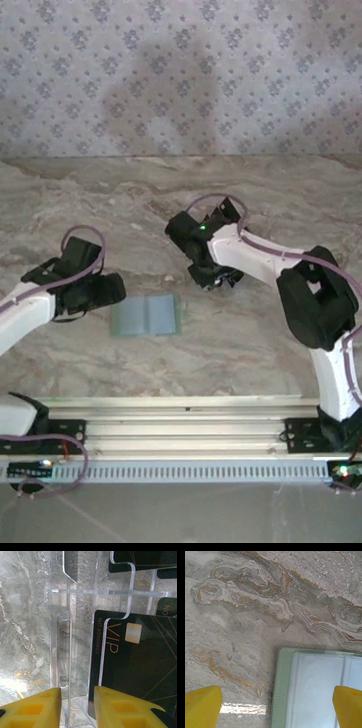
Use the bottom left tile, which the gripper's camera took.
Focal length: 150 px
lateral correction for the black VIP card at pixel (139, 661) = Right.
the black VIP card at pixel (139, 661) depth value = 82 mm.
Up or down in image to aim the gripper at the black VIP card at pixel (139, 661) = Up.
